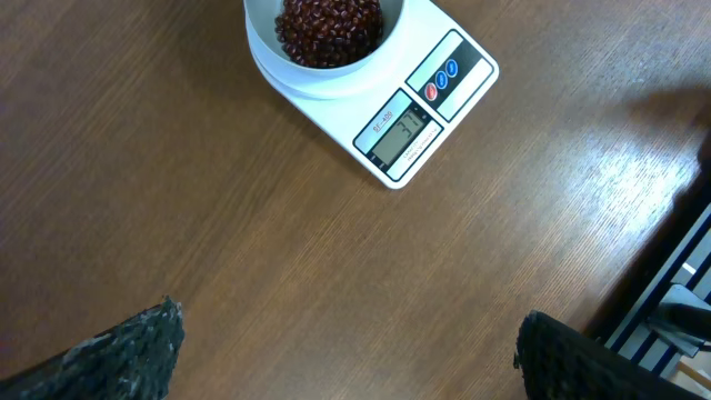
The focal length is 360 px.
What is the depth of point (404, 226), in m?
0.343
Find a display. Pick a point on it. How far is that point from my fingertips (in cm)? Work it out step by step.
Where the fingertips would meet: at (352, 328), depth ≈ 9.5 cm
Display: at (406, 128), depth ≈ 32.9 cm
Forward = object depth − fingertip depth = 32.9 − 9.5 = 23.4 cm
Right of the fingertips ≈ 4.6 cm
Down from the fingertips ≈ -10.0 cm
Straight-line distance = √(forward² + right² + down²) = √(23.4² + 4.6² + (-10.0)²) = 25.9 cm
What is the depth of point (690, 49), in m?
0.348
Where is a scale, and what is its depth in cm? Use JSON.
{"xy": [389, 107], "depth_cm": 32.6}
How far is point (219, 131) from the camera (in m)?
0.350
